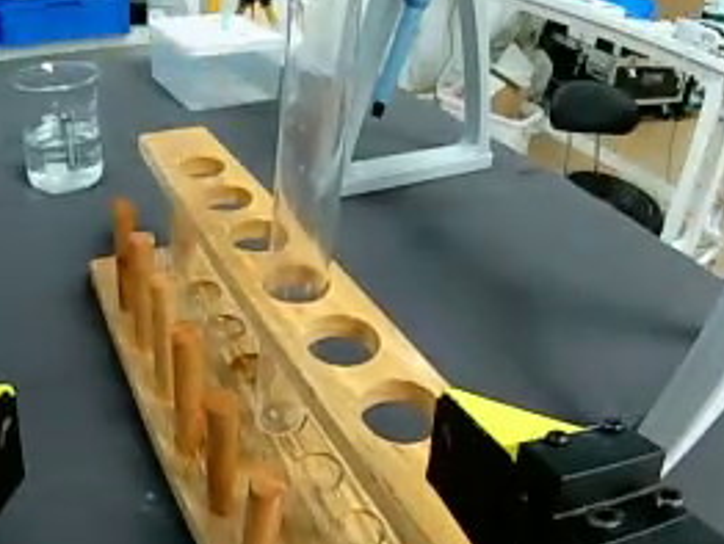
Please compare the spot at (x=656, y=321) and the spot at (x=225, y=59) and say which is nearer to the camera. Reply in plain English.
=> Comparing how far the spot at (x=656, y=321) and the spot at (x=225, y=59) are from the camera, the nearer is the spot at (x=656, y=321).
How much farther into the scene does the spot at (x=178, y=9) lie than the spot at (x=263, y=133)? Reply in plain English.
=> The extra depth of the spot at (x=178, y=9) over the spot at (x=263, y=133) is 142.0 cm.
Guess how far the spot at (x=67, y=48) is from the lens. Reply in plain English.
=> Measured from the camera, the spot at (x=67, y=48) is 148.1 cm away.
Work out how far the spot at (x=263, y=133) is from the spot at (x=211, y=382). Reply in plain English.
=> The distance of the spot at (x=263, y=133) from the spot at (x=211, y=382) is about 30.6 cm.
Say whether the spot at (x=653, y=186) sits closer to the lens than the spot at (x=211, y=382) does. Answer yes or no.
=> No
